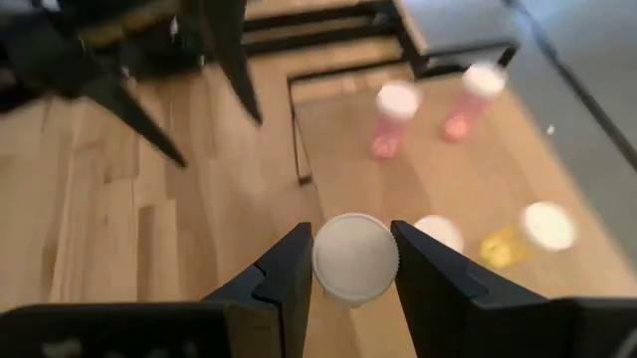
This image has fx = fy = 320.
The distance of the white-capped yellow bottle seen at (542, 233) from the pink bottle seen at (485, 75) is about 4 in.
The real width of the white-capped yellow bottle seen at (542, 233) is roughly 1 in.
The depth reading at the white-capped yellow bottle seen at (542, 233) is 6 in.
